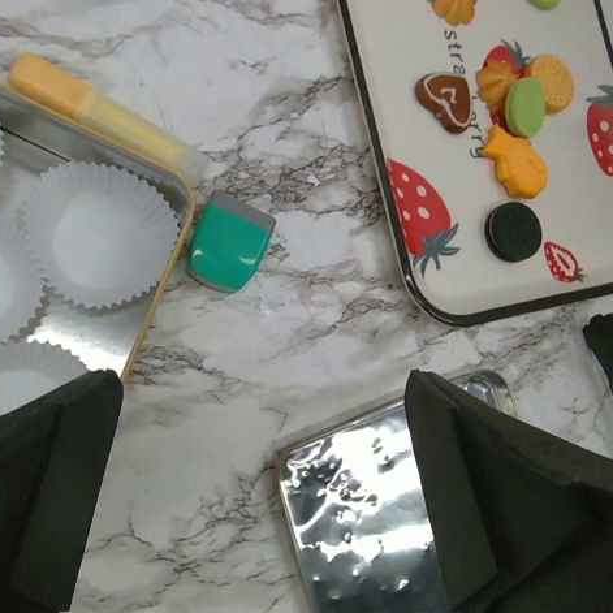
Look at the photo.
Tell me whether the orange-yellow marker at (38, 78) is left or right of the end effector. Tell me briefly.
Pretty sure it's left.
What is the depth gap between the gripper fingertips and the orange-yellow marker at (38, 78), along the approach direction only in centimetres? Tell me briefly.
About 20.1 centimeters, forward only.
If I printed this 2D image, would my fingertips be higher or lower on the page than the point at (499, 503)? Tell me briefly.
The fingertips are higher in the 2D image.
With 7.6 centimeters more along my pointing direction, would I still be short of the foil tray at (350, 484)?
No
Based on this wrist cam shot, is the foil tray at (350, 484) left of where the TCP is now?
No
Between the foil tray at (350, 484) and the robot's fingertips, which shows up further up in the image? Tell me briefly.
In the image, the robot's fingertips appear further up.
